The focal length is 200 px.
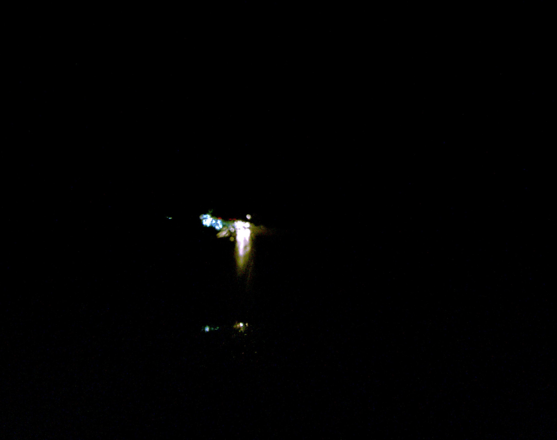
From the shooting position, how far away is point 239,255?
31.9 ft

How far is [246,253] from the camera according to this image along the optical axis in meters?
10.3

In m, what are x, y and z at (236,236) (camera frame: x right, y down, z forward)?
(-4.77, 1.58, 21.73)

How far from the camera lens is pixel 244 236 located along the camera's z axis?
21.0 metres

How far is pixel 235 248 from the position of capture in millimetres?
12637

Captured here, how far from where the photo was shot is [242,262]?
26.4 feet

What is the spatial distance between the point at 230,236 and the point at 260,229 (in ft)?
30.9

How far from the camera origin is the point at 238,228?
3460 centimetres

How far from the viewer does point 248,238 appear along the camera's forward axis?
18679 mm

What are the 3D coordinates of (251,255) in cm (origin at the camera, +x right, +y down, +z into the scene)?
(-138, 164, 964)

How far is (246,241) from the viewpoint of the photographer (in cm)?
1655

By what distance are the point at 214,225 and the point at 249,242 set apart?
111 ft

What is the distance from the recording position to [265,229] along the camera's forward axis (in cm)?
3005

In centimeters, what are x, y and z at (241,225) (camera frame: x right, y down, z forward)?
(-647, 55, 3340)
